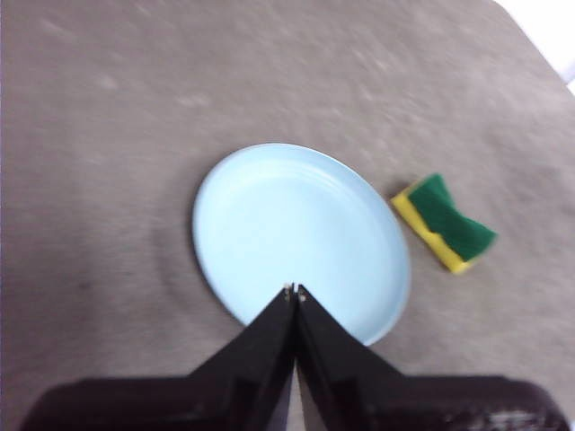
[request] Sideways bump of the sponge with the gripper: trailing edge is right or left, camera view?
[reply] Left
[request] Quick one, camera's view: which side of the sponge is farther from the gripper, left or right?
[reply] Right
